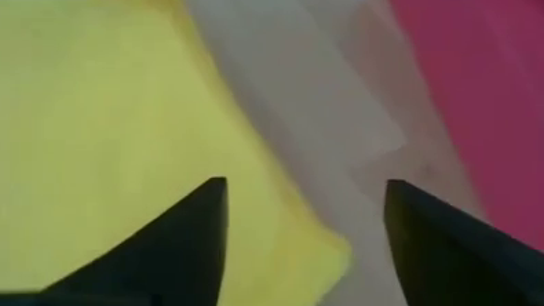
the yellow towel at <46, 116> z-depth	7.8 inches
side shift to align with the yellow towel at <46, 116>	left by 4.5 inches
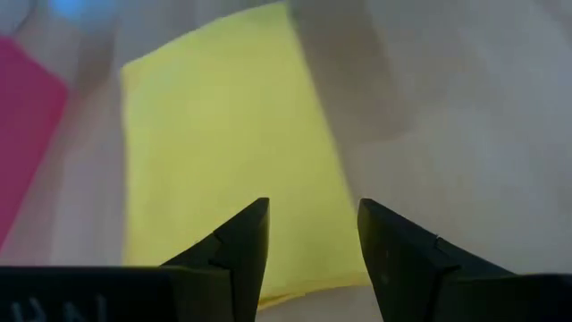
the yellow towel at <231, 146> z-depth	8.0 inches
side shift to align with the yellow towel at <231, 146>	left by 2.0 inches
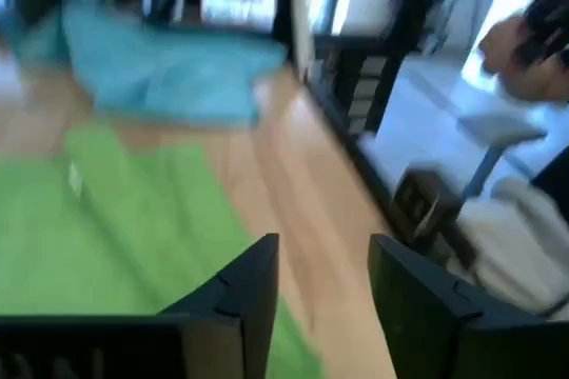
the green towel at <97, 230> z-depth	10.0 inches
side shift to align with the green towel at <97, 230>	left by 6.2 inches
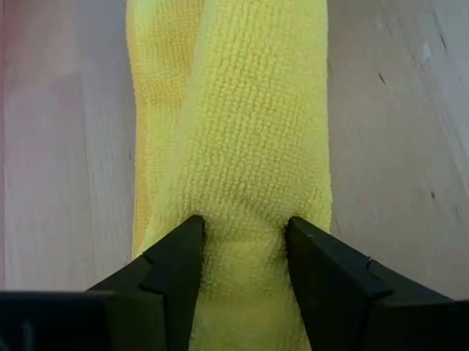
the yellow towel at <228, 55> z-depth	4.0 inches
